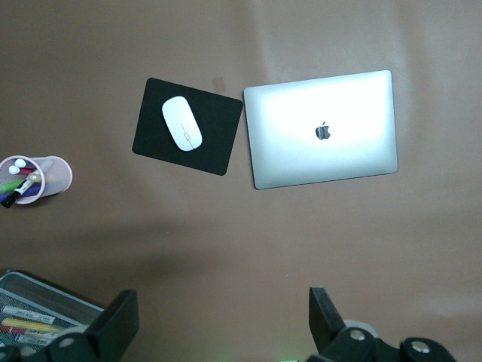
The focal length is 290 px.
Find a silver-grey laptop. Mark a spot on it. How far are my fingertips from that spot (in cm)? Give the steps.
Where the fingertips would meet: at (225, 294), depth ≈ 16.4 cm
Silver-grey laptop: at (327, 128), depth ≈ 60.3 cm
Forward = object depth − fingertip depth = 60.3 − 16.4 = 43.9 cm
Right of the fingertips ≈ 18.4 cm
Down from the fingertips ≈ -17.7 cm
Straight-line distance = √(forward² + right² + down²) = √(43.9² + 18.4² + (-17.7)²) = 50.8 cm
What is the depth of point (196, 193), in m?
0.630
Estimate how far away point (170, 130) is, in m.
0.592
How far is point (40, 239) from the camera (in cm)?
64.7
